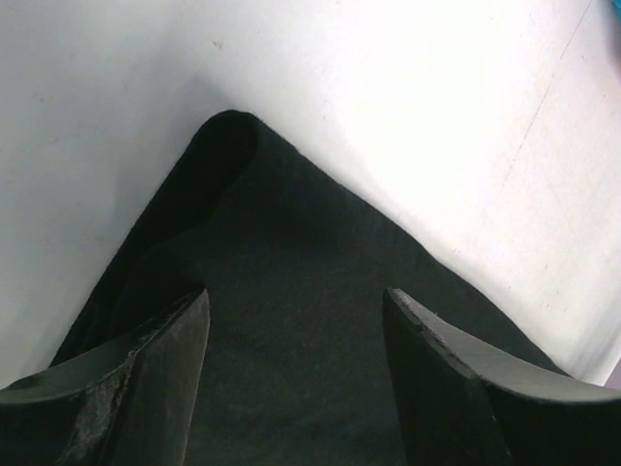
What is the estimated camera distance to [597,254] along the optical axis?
429 millimetres

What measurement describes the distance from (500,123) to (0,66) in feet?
0.720

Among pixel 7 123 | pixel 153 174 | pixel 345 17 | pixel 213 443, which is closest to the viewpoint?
pixel 7 123

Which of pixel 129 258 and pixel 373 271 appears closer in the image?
pixel 129 258

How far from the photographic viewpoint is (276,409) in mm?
195

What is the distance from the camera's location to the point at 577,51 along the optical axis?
0.259 meters

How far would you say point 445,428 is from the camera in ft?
0.287

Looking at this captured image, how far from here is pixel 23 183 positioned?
4.15 inches

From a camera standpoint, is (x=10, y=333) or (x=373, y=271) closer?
(x=10, y=333)

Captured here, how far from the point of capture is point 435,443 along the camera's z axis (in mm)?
94

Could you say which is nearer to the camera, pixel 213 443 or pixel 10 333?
pixel 10 333

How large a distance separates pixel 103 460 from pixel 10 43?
8.9 cm

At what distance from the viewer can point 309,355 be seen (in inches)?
7.82

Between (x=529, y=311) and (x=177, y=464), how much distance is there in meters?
0.335

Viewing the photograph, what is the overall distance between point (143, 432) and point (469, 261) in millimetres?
223

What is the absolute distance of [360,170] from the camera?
7.11 inches

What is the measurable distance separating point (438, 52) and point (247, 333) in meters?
0.138

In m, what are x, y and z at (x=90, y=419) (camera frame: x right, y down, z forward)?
(-0.034, 0.029, 0.066)

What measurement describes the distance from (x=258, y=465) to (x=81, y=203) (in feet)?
0.471

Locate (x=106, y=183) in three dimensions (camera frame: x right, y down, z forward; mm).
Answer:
(-56, -13, 118)

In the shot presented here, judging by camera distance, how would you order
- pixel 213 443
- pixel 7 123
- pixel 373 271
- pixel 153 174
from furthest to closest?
pixel 373 271 → pixel 213 443 → pixel 153 174 → pixel 7 123

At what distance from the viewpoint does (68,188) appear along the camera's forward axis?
0.368 ft

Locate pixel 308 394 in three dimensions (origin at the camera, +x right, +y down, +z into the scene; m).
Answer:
(-0.001, 0.077, 0.207)
